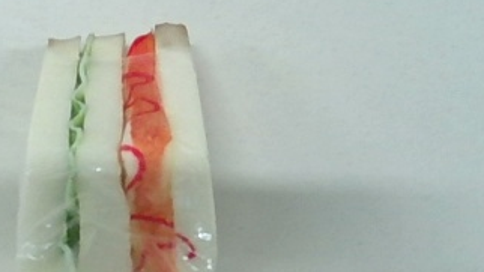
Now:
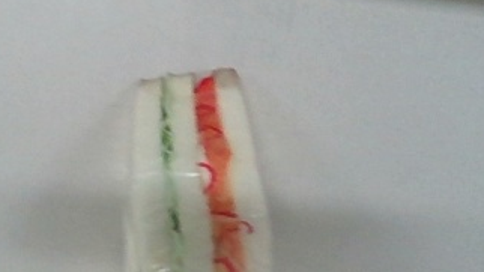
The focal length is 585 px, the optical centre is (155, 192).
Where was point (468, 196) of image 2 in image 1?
out of view
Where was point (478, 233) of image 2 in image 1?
out of view
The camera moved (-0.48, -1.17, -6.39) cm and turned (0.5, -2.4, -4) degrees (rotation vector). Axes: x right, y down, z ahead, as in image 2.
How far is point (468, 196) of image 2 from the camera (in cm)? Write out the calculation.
Same point in image 1: out of view, so can't triangulate
Depth by eye: about 29.4 cm
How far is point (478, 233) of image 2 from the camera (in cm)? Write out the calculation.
Same point in image 1: out of view, so can't triangulate
Depth by eye: about 29.8 cm
